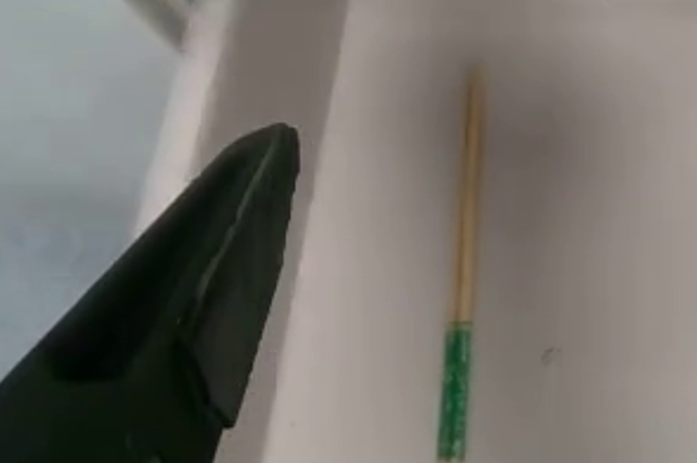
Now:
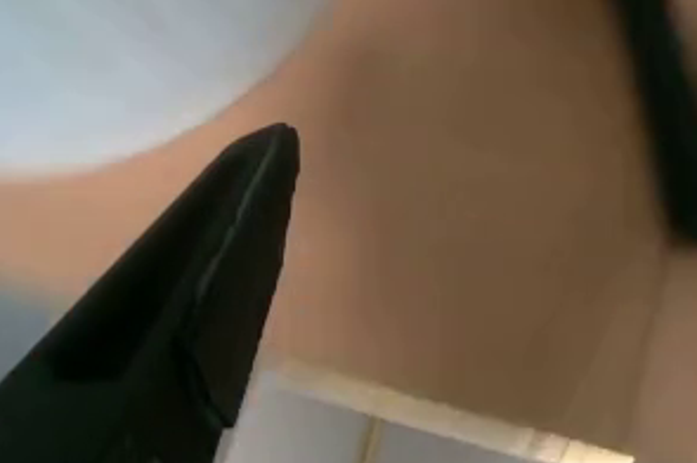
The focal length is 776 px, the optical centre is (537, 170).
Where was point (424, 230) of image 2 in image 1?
out of view
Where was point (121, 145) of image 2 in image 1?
out of view
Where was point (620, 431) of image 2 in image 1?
out of view
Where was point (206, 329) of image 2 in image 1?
on the gripper
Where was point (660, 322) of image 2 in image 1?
out of view
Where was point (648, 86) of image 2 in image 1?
out of view
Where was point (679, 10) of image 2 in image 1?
out of view
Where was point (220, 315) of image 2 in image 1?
on the gripper
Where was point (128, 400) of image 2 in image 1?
on the gripper
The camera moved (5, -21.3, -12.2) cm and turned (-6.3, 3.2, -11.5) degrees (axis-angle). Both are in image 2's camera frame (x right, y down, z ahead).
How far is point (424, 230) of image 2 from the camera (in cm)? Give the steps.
In image 1: out of view, so can't triangulate
Depth by eye ≈ 22.1 cm
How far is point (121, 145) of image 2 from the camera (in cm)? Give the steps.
In image 1: out of view, so can't triangulate
Depth by eye ≈ 20.9 cm
